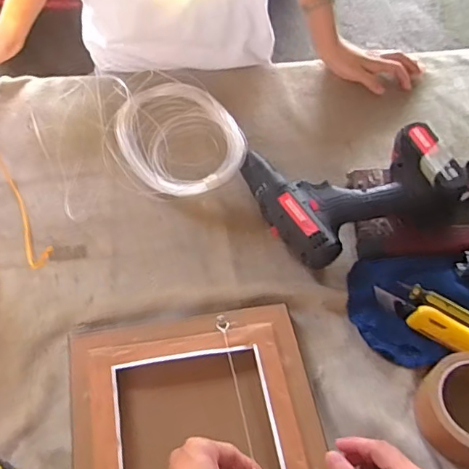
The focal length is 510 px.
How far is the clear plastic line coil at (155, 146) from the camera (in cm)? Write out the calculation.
Edges: (115, 141), (246, 141)
Real size ~ 18.2 cm
Apparent size = 246 - 115 = 131 px
Depth = focal length * real size / apparent size = 510 * 18.2 / 131 = 70.9 cm
